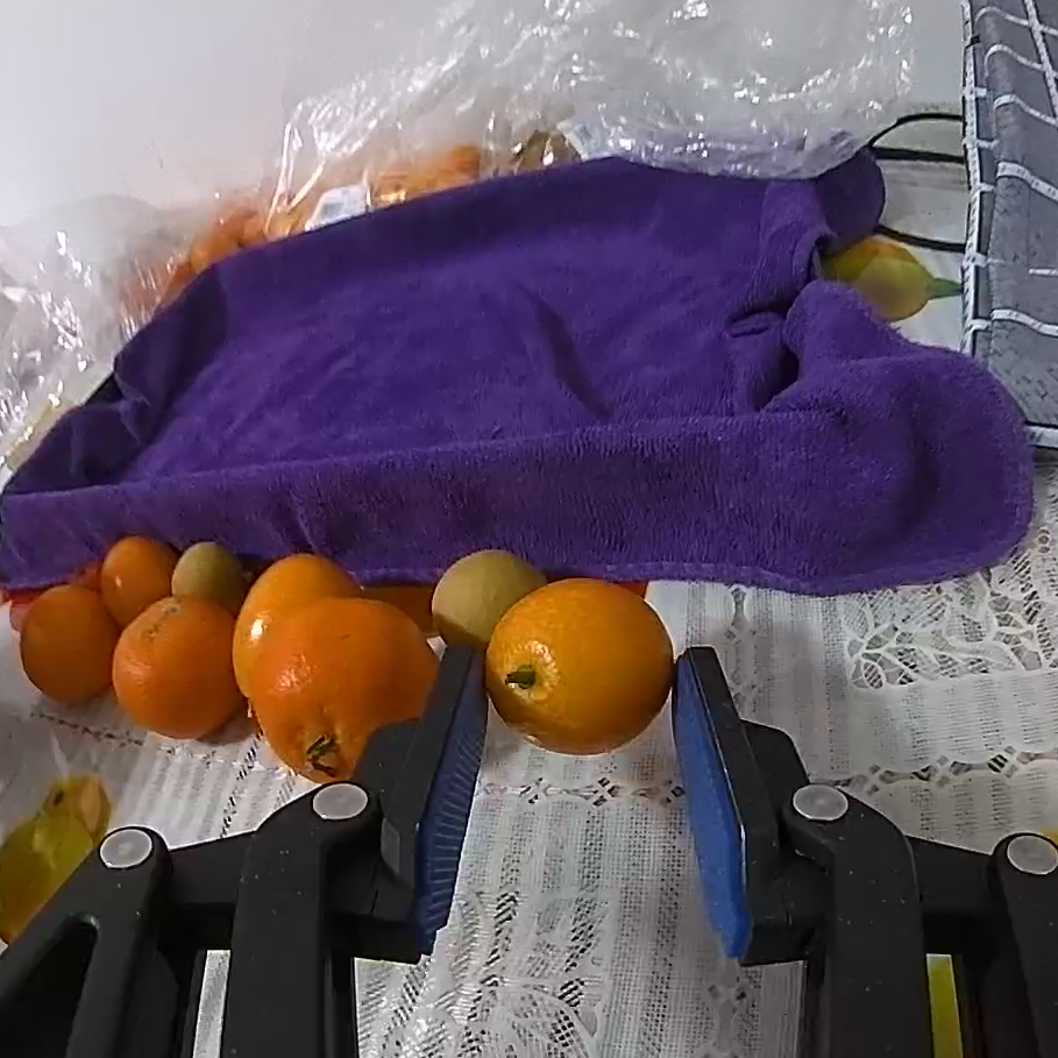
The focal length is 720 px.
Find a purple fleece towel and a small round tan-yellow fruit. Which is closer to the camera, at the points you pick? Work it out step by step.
Purple fleece towel: pixel (601, 367), depth ~ 23.8 cm
Small round tan-yellow fruit: pixel (478, 593), depth ~ 15.7 cm
Comparison: 15.7 < 23.8
Closer to the camera: small round tan-yellow fruit
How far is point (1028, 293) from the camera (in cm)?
18.2
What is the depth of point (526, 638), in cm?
11.4
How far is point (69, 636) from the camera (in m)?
0.184
